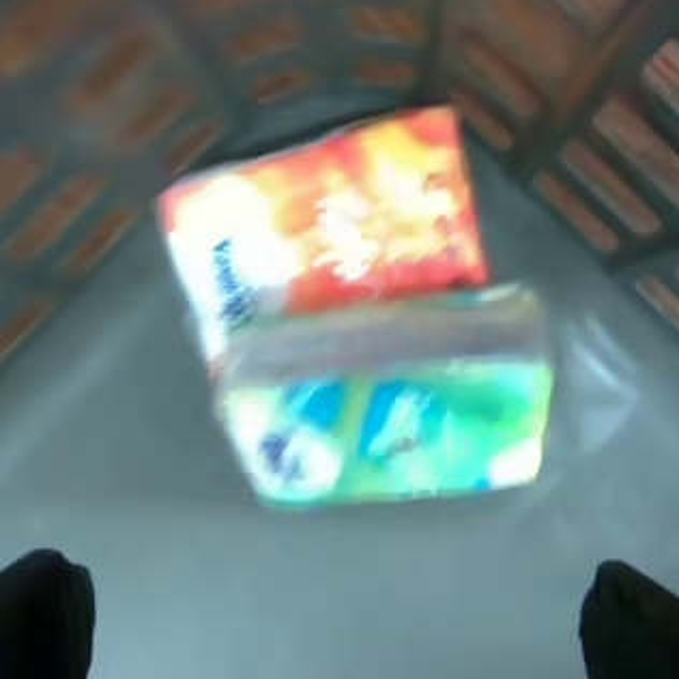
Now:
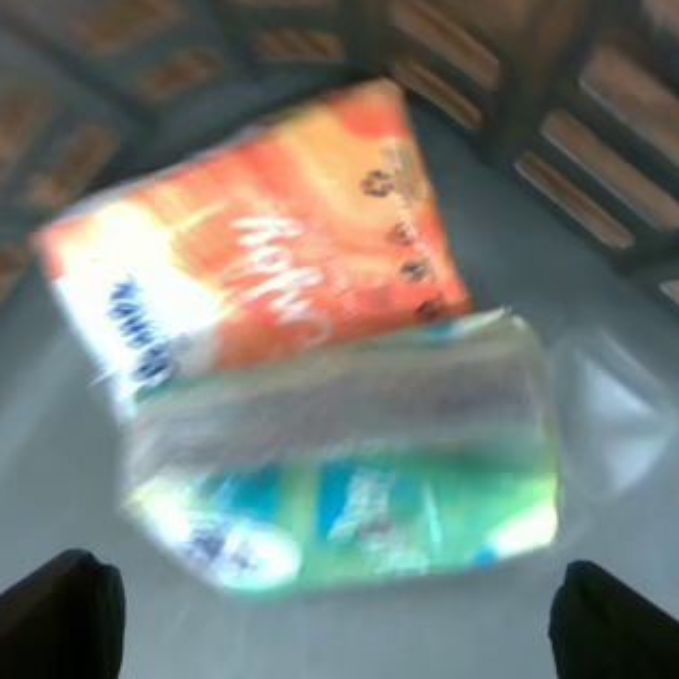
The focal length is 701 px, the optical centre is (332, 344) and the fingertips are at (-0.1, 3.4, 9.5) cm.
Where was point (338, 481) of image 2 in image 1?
[385, 399]
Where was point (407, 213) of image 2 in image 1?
[451, 207]
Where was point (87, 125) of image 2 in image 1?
[209, 116]
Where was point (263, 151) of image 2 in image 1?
[347, 148]
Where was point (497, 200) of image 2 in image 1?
[515, 209]
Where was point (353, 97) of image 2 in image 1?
[422, 116]
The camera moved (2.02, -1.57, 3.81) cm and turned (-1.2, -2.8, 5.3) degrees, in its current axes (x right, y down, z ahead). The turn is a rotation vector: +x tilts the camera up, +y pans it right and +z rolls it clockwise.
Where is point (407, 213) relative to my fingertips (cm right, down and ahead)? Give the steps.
Same point in image 1: (451, 207)
Lens distortion: small
With the camera's turn undone = (451, 207) rotated by (1.2, 2.8, -5.3) degrees = (473, 178)
Shift in x = 473 − 407 = 66 px
Pixels from centre = 473 − 332 = 141 px
Depth = (focal length × move right − pixels from centre × move ahead) ÷ shift = (701 × 2.02 − 141 × 3.81) ÷ 66 = (1416.02 − 537.21) ÷ 66 = 878.81 ÷ 66 = 13.3 cm
Right of the camera = (x − centre x) × depth ÷ focal length = (407 − 332) × 13.3 ÷ 701 = 1.4 cm
Down from the camera = (y − centre y) × depth ÷ focal length = (213 − 344) × 13.3 ÷ 701 = -2.5 cm
From the fingertips = (right, down, depth) − fingertips = (1.4, -2.5, 13.3) − (-0.1, 3.4, 9.5) = (1.5, -5.9, 3.8) cm
Would closing now pinch that exact spot? no
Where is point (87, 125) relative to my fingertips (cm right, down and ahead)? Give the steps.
Same point in image 1: (209, 116)
Lens distortion: small
With the camera's turn undone = (209, 116) rotated by (1.2, 2.8, -5.3) degrees = (222, 112)
Shift in x = 222 − 87 = 135 px
Pixels from centre = 222 − 332 = -110 px
Depth = (focal length × move right − pixels from centre × move ahead) ÷ shift = (701 × 2.02 − (-110) × 3.81) ÷ 135 = (1416.02 − (-419.1)) ÷ 135 = 1835.12 ÷ 135 = 13.6 cm
Right of the camera = (x − centre x) × depth ÷ focal length = (87 − 332) × 13.6 ÷ 701 = -4.8 cm
Down from the camera = (y − centre y) × depth ÷ focal length = (125 − 344) × 13.6 ÷ 701 = -4.2 cm
From the fingertips = (right, down, depth) − fingertips = (-4.8, -4.2, 13.6) − (-0.1, 3.4, 9.5) = (-4.7, -7.6, 4.1) cm
Would closing now pinch that exact spot? no
